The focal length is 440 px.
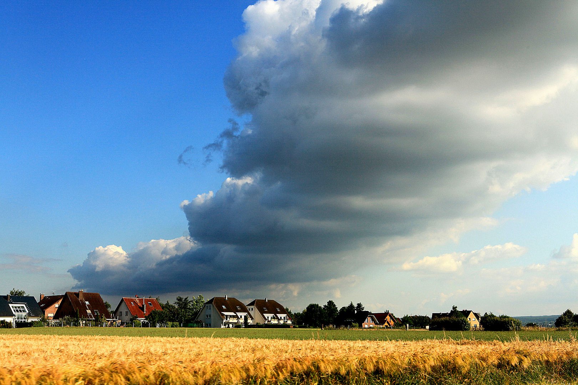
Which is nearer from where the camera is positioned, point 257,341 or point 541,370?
point 541,370

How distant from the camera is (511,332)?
56844mm

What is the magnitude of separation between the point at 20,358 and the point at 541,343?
19.9 meters

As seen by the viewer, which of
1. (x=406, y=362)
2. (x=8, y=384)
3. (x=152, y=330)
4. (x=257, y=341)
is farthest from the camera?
(x=152, y=330)

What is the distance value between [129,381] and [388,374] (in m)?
6.92

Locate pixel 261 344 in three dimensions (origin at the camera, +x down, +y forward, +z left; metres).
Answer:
(6.14, 17.81, 1.12)

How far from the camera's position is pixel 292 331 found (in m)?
63.4

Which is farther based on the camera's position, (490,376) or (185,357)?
(490,376)

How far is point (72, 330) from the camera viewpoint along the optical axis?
65.9 meters

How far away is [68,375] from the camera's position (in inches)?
335

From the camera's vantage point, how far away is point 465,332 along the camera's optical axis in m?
57.3

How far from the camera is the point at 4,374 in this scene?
827cm

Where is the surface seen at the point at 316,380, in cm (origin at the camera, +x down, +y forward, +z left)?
(464, 1089, -68)

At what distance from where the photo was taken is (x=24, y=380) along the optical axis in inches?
320

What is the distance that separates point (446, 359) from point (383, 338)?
2798cm

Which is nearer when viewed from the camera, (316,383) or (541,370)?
(316,383)

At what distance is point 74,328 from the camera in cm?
7550

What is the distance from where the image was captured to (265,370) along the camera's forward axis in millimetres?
10297

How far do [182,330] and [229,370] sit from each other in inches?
2361

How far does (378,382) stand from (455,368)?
325 centimetres

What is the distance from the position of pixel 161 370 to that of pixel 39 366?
7.64 ft

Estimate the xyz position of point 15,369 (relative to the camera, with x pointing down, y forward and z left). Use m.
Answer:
(3.43, 8.55, 5.31)

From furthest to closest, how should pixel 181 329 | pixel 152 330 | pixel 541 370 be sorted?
pixel 181 329, pixel 152 330, pixel 541 370
